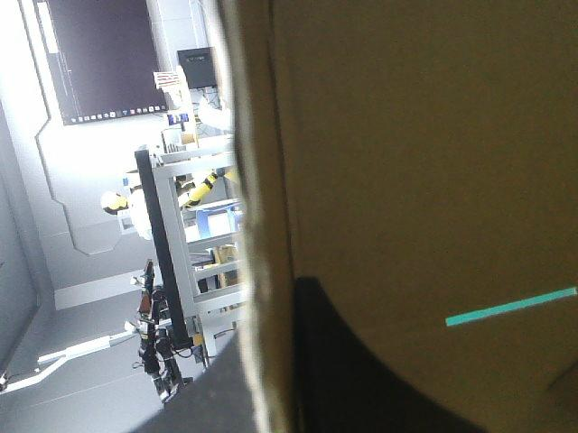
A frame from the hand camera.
How much deeper does the surface at [42, 257] sit in the image than the surface at [189, 260]?

approximately 300 cm

Distance of the surface at [95, 240] from camera < 200 cm?

no

Estimate the camera's range to the surface at [88, 146].

approximately 469 cm

The surface at [26, 152] is how far from the camera?

approximately 457 cm

If I'm looking through this camera, how far away is the surface at [111, 185]?

approximately 482 cm

